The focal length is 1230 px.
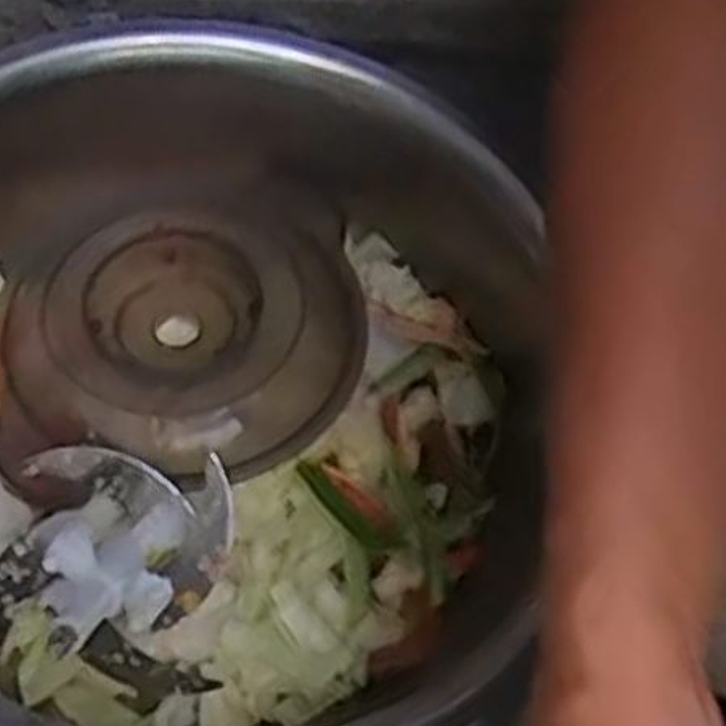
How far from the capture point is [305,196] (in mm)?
624

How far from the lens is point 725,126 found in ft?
1.17

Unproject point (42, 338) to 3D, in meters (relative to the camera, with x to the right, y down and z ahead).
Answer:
(-0.145, -0.011, 0.541)

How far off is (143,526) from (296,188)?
0.20 m

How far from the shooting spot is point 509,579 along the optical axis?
50.7 cm

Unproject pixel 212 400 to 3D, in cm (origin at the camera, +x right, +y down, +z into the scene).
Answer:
(-6.5, 1.6, 52.3)

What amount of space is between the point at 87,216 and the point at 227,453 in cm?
15.6

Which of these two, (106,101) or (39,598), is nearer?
(39,598)

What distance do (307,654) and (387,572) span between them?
0.202ft

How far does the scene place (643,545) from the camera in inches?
13.25

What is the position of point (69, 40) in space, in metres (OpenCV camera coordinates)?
(-0.137, -0.150, 0.564)

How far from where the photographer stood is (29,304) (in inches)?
21.95

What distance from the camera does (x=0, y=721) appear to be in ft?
1.34

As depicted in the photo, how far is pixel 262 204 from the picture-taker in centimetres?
61.0

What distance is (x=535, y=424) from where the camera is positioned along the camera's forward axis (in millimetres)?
564

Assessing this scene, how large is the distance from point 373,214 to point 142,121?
0.413ft

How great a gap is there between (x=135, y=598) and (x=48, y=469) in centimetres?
6.8

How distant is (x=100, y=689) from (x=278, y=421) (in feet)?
0.45

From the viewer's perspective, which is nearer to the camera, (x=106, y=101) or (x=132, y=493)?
(x=132, y=493)

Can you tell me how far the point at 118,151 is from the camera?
61.2 cm
